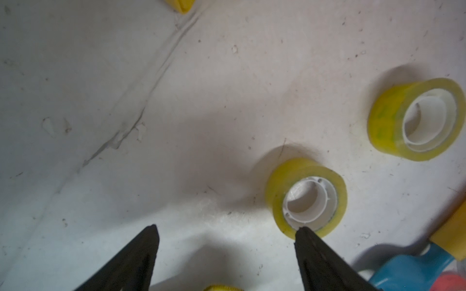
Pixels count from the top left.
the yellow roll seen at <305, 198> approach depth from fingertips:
2.8 cm
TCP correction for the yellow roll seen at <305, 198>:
5.6 cm to the right, 0.1 cm up
